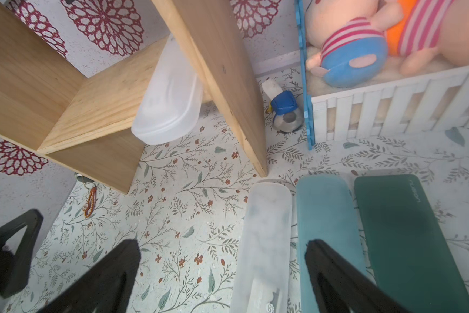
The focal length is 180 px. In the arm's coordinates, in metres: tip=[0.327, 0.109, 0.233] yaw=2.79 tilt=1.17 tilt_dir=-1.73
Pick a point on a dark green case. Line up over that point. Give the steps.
Dark green case: pixel (412, 263)
Spot straight below the gripper: (289, 282)
Gap right in the image: about 0.137 m
Gap up in the image: about 0.012 m
Image right, in the arm's axes = (cos(yaw), sin(yaw)) = (cos(2.79), sin(2.79)) = (-0.939, 0.344)
Image up, in the arm's axes = (-sin(yaw), cos(yaw)) = (-0.344, -0.939)
Move = gap right * image right + gap up * image up = 0.137 * (-0.939, 0.344) + 0.012 * (-0.344, -0.939) = (-0.133, 0.036) m
Goal = tip + move = (0.327, 0.109) + (-0.133, 0.036) = (0.194, 0.145) m
Distance to move = sqrt((-0.133)^2 + 0.036^2) = 0.138 m
Lined up to begin with (within 0.02 m)? 0.138 >= 0.02, so no
